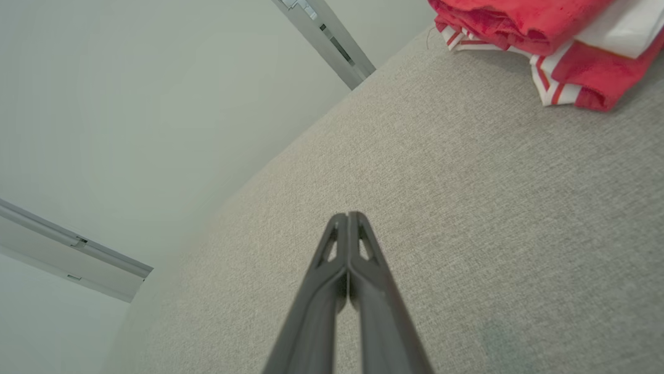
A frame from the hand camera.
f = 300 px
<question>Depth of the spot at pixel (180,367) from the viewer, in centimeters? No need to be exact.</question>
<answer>roughly 31 centimeters</answer>
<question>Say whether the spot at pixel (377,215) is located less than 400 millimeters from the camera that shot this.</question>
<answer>yes</answer>
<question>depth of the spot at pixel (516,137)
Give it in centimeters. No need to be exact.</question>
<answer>roughly 19 centimeters</answer>
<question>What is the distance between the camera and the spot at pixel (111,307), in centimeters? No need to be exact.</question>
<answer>roughly 96 centimeters</answer>
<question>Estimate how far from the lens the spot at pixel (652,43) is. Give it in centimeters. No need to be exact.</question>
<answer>roughly 14 centimeters</answer>
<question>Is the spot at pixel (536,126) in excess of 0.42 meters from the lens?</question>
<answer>no</answer>
